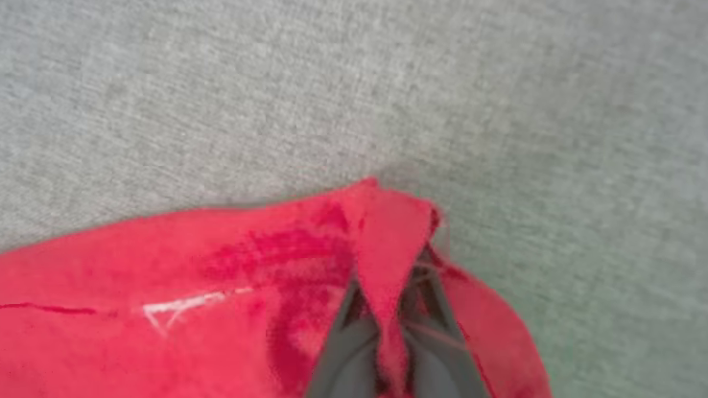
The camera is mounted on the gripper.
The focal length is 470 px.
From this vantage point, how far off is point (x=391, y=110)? 4.1 inches
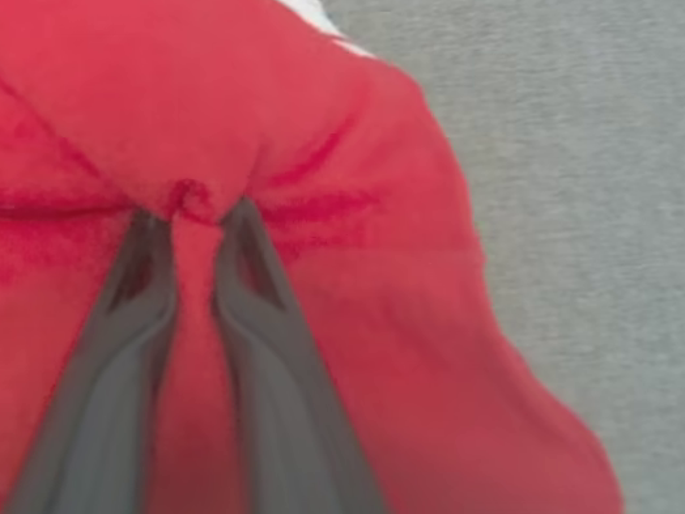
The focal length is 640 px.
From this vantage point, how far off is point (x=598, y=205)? 7.8 inches
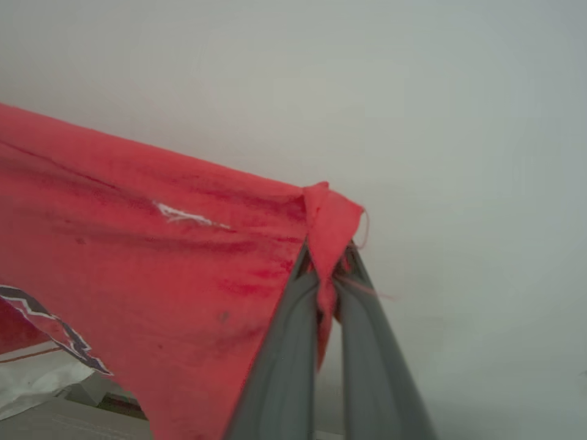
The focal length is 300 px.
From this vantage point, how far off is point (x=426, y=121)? 8.1 inches
